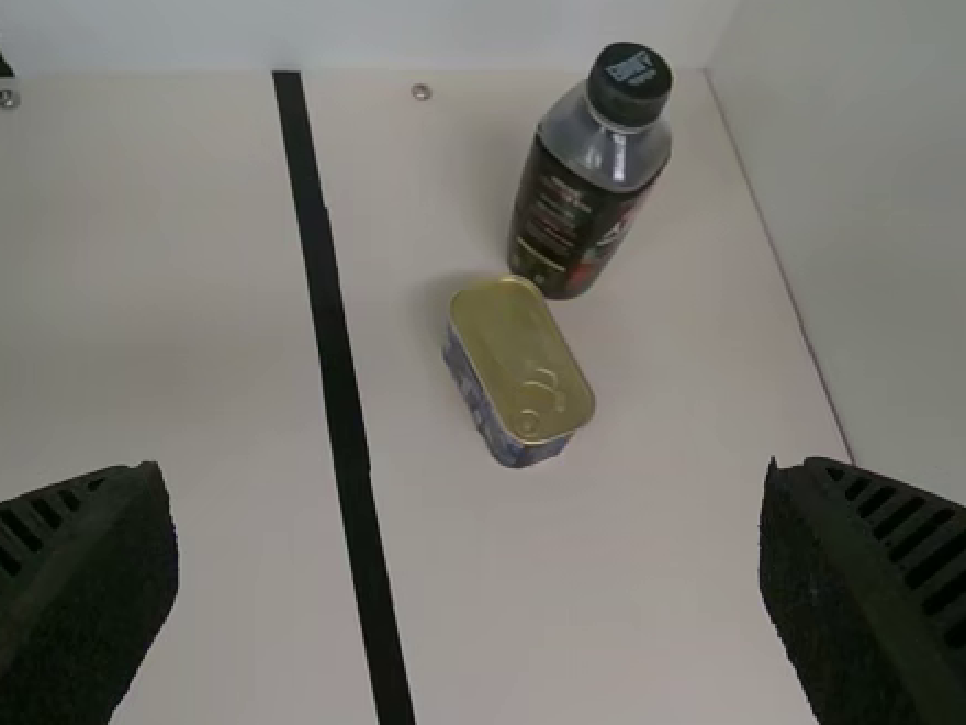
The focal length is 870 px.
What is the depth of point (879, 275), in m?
0.52
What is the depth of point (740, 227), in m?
0.61
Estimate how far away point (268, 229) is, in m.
0.52
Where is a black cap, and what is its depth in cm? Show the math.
Position in the image: (628, 80)
Edges: (616, 124), (642, 47)
Apparent span = √((642 - 616)² + (124 - 47)²) = 81 px
Physical span ≈ 4.0 cm
Distance = focal length · physical span / apparent span = 870 · 4.0 / 81 = 43.0 cm
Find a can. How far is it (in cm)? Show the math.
Position in the image: (525, 392)
Edges: (464, 395), (566, 344)
Apparent span = √((566 - 464)² + (395 - 344)²) = 114 px
Physical span ≈ 6.4 cm
Distance = focal length · physical span / apparent span = 870 · 6.4 / 114 = 48.8 cm
